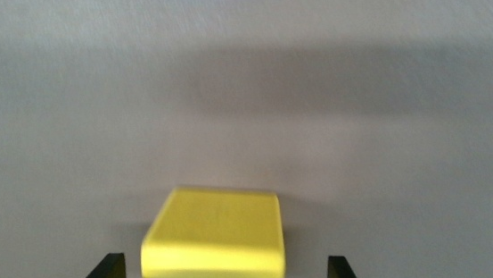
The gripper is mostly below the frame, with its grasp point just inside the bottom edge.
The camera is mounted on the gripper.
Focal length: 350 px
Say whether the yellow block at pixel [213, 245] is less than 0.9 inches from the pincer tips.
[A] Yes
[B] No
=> [B]
